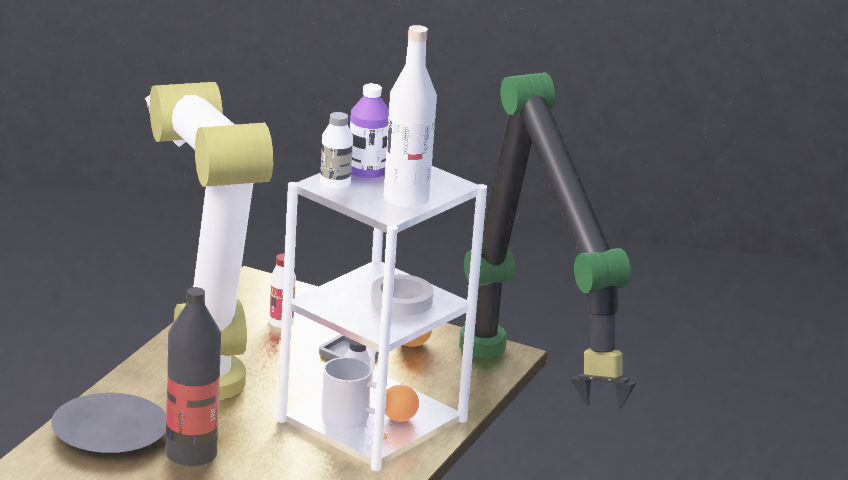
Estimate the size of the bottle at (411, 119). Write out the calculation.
Real span ≈ 30.9 cm
Opposite edges: (405, 206), (418, 25)
Span in the image = √((418 − 405)² + (206 − 25)²) = 181 px
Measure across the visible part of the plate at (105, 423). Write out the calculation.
Real span ≈ 19.5 cm
Opposite edges: (51, 423), (165, 423)
Span in the image = 165 − 51 = 114 px
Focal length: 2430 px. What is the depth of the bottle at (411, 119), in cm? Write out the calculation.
Depth = focal length × real span ÷ span in the image = 2430 × 30.9 ÷ 181 = 414.8 cm
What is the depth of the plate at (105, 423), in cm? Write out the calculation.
Depth = focal length × real span ÷ span in the image = 2430 × 19.5 ÷ 114 = 415.7 cm
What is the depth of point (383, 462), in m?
4.157
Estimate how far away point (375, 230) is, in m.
4.292
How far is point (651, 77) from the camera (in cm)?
688.7
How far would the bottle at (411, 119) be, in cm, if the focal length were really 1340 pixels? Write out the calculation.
Depth = focal length × real span ÷ span in the image = 1340 × 30.9 ÷ 181 = 228.8 cm
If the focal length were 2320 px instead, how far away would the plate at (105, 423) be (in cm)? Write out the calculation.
Depth = focal length × real span ÷ span in the image = 2320 × 19.5 ÷ 114 = 396.8 cm
